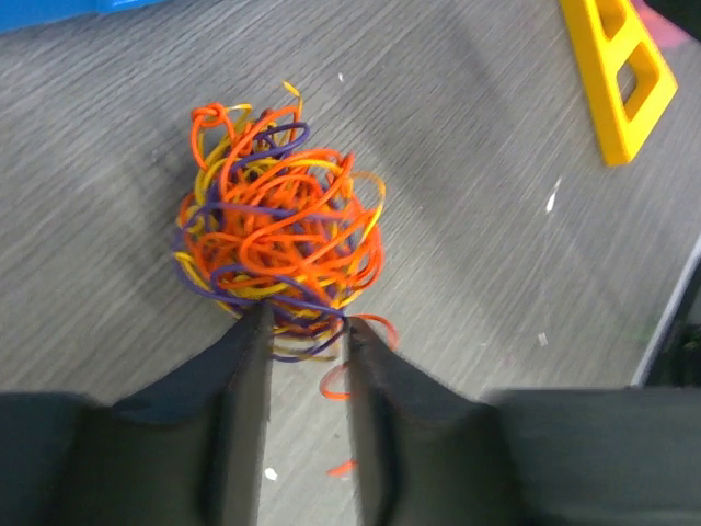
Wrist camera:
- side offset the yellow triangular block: 199 mm right
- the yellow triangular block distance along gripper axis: 231 mm
